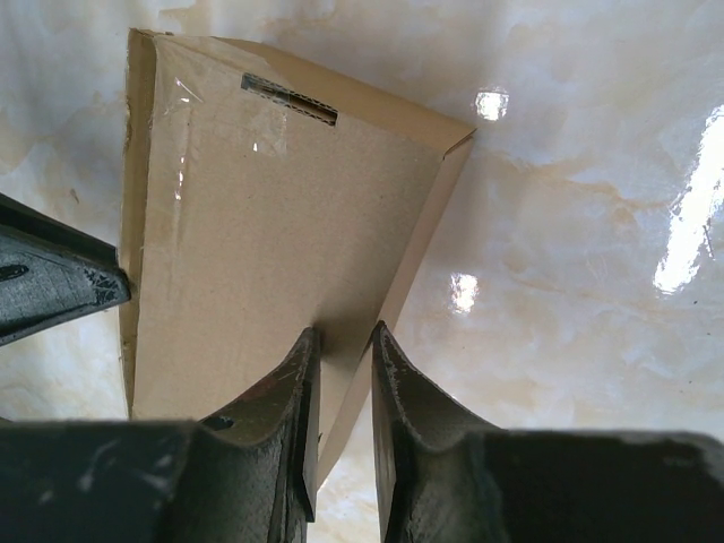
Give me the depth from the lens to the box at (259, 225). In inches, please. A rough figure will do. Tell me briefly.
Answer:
Estimated at 5 inches.
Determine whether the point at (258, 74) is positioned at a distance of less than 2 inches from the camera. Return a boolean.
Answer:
false
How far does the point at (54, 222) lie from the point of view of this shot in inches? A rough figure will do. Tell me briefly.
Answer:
7 inches from the camera.
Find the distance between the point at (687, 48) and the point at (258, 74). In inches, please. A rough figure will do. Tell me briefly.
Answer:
About 5 inches, straight-line.
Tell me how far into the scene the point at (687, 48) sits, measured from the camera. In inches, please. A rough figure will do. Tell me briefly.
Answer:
Estimated at 5 inches.
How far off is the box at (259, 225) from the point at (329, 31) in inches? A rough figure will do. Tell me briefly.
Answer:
Close to 3 inches.
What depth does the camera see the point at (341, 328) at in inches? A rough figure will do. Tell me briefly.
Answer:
Close to 6 inches.
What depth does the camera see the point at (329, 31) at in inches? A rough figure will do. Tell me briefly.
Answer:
About 6 inches from the camera.
